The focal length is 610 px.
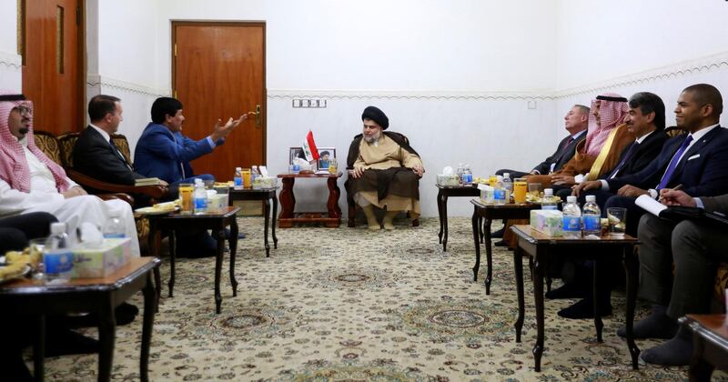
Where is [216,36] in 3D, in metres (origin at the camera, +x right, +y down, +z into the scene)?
(-1.72, -1.80, 7.09)

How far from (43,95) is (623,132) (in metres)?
4.41

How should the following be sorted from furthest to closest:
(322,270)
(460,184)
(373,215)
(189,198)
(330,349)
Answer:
(373,215) > (460,184) > (322,270) > (189,198) > (330,349)

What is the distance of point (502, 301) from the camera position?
348cm

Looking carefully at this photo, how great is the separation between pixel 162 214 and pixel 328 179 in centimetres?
333

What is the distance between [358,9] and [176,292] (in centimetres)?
447

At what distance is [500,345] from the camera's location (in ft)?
8.98

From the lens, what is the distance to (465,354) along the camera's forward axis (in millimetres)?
2621

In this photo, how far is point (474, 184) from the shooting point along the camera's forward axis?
203 inches

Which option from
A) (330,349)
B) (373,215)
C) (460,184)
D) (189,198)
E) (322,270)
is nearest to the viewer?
(330,349)

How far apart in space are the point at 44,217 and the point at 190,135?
4482mm

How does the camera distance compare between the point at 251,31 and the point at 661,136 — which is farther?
the point at 251,31

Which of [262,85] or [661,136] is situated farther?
[262,85]

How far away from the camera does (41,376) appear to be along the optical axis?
1.99 meters

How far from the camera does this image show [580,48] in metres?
6.46

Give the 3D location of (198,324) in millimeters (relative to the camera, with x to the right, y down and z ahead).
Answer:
(-826, 667, 3043)

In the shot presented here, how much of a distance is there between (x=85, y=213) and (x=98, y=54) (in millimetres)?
2906

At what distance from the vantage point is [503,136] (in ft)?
23.7

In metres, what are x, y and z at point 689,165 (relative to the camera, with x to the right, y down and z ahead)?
(1.74, -0.14, 3.25)

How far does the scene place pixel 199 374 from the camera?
238 cm

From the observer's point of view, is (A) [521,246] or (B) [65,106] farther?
(B) [65,106]

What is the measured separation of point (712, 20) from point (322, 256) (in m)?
3.24

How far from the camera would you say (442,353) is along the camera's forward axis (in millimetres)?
2631
